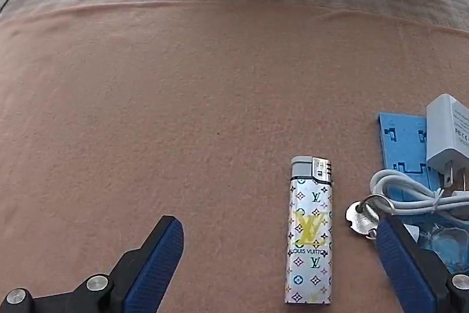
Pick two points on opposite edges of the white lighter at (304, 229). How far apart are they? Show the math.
Real span ≈ 2.1 cm
Edge pixels: (288, 229), (331, 230)
Apparent span = √((331 − 288)² + (230 − 229)²) = 43 px
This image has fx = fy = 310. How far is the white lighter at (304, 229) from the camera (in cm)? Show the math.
Distance from the camera = focal length × real span / apparent span = 310 × 2.1 / 43 = 15.1 cm
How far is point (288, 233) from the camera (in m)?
0.155
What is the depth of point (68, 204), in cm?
15.5
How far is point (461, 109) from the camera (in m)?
0.177
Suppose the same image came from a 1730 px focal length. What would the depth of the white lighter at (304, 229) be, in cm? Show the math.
Distance from the camera = focal length × real span / apparent span = 1730 × 2.1 / 43 = 84.5 cm
